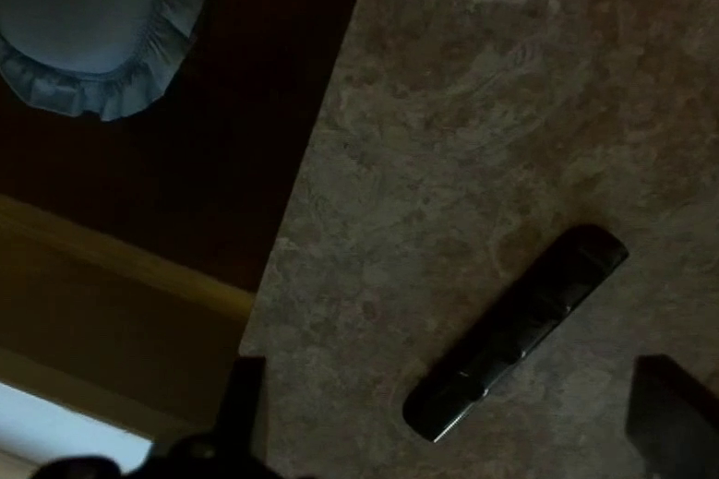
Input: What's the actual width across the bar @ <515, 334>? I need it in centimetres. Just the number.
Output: 4.6
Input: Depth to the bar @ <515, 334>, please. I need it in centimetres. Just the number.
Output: 52.9
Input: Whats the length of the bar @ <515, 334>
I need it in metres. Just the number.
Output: 0.224
